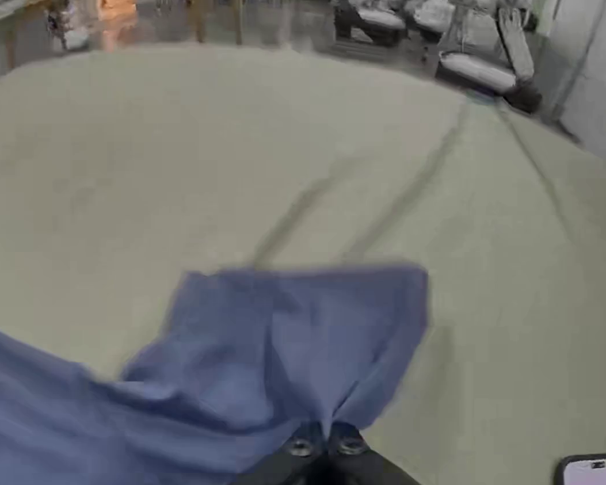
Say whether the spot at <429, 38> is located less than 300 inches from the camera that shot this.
yes
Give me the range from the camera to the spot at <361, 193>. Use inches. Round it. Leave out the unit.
12
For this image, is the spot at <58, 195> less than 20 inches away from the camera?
yes
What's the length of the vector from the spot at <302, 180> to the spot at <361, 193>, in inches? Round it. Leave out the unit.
2
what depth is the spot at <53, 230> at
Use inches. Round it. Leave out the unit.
10
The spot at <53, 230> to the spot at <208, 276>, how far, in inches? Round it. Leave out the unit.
7
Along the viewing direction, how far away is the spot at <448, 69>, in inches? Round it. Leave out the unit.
70
